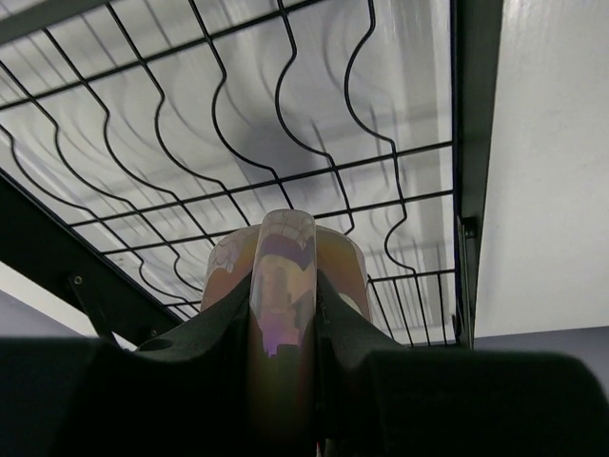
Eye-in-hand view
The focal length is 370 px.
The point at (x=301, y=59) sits 0.191 metres from the camera.
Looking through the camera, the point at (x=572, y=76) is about 0.195 metres away.
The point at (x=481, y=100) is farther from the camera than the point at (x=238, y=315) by 0.050 metres.
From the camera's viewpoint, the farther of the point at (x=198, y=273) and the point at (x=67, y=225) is the point at (x=198, y=273).
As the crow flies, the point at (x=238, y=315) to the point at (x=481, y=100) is 0.123 metres.
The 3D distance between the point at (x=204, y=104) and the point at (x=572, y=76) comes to 0.200 metres.
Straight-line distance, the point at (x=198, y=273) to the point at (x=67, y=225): 0.122 metres.
